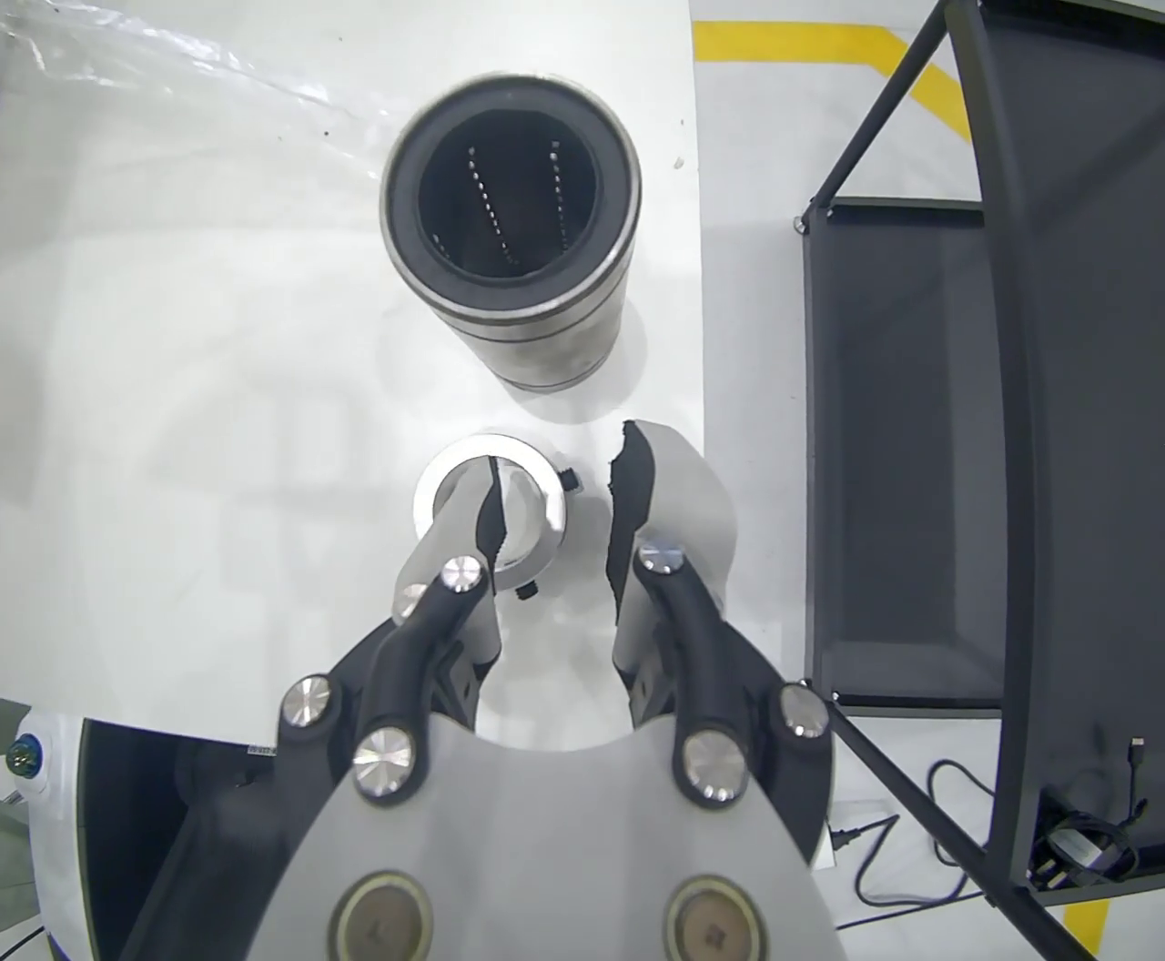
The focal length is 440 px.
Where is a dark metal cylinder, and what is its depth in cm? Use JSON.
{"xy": [511, 188], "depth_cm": 10.1}
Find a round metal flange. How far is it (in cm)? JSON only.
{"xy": [442, 471], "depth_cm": 13.9}
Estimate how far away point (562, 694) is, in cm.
14.6
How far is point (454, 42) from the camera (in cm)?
15.3
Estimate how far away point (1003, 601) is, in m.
0.624
